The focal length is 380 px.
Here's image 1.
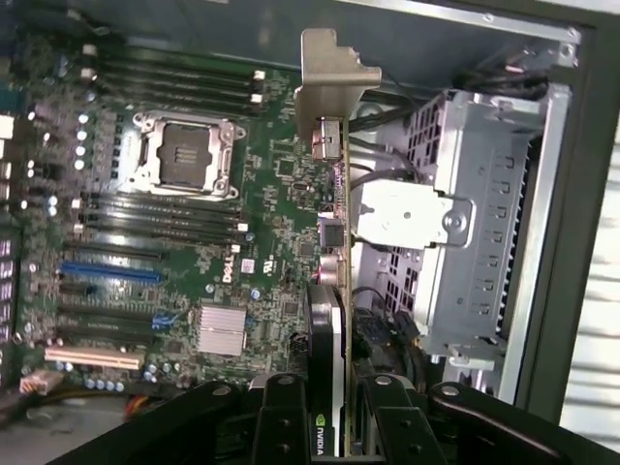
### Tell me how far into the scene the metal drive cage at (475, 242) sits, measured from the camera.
29.0 cm

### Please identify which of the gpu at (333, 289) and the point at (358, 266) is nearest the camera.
The gpu at (333, 289)

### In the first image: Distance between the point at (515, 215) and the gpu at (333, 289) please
20.9 cm

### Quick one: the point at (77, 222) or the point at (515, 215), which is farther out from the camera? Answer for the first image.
The point at (77, 222)

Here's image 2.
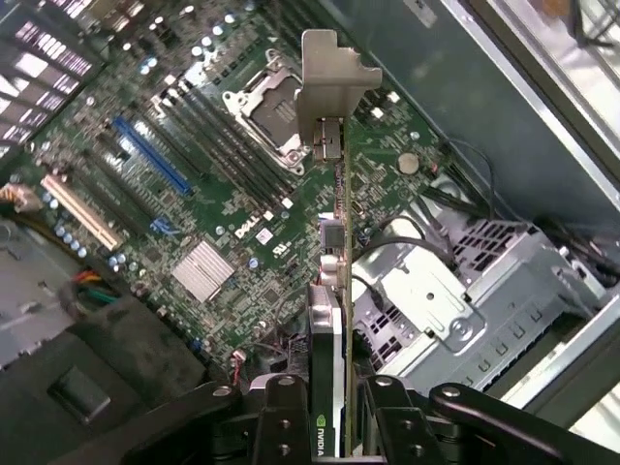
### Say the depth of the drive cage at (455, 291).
29.2 cm

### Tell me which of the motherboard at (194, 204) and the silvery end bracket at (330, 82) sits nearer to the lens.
The silvery end bracket

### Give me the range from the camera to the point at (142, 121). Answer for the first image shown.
34.6 cm

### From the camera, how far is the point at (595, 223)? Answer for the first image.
22.3 cm

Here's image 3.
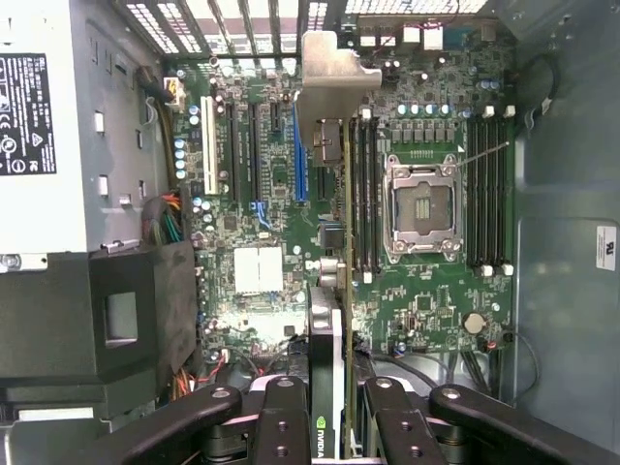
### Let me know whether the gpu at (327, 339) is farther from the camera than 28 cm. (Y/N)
N

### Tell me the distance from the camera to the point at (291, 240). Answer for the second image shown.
36.5 cm

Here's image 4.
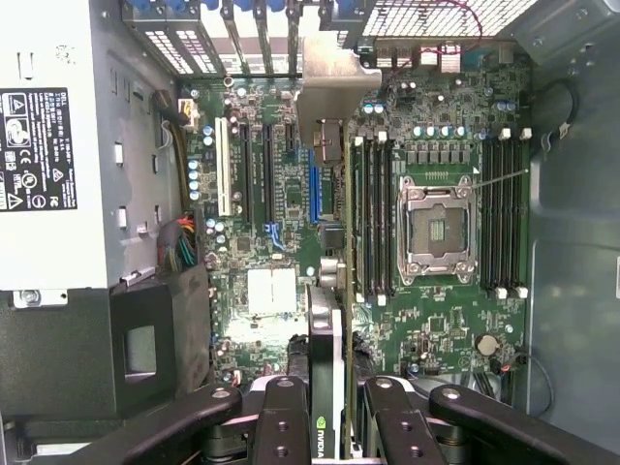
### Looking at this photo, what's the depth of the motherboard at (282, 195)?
35.4 cm

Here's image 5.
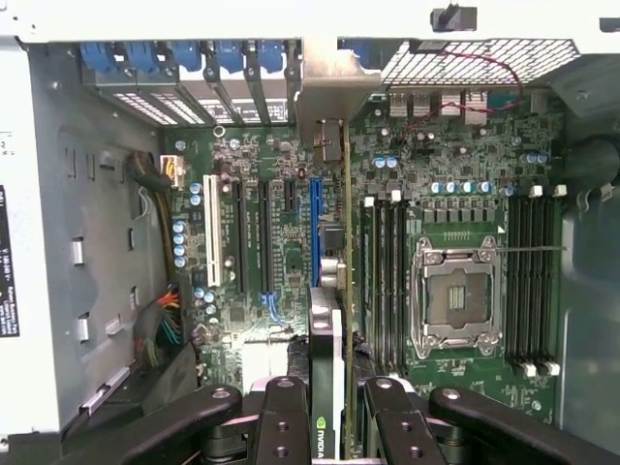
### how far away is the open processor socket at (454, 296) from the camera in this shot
31.7 cm

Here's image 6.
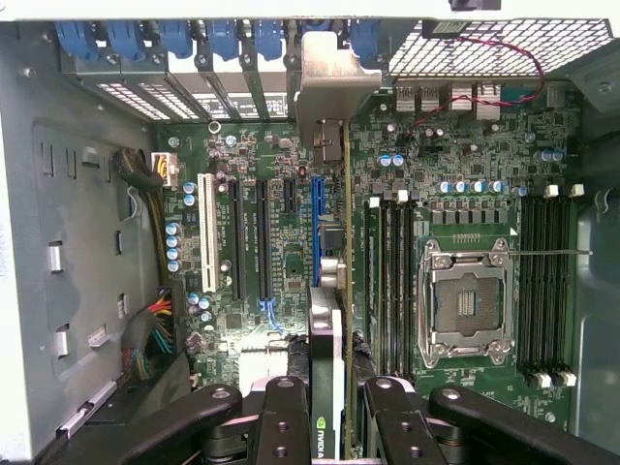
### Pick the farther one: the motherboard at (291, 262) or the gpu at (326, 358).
The motherboard

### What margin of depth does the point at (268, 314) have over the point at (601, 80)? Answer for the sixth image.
6.7 cm

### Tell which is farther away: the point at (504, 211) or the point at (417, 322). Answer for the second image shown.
The point at (504, 211)

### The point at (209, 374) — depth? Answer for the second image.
35.0 cm

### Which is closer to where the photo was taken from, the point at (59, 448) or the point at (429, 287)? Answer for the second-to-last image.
The point at (59, 448)

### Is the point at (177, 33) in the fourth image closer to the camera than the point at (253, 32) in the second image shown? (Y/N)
Y

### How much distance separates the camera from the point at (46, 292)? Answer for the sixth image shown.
16.0 cm

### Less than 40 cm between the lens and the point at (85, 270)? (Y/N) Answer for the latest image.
Y

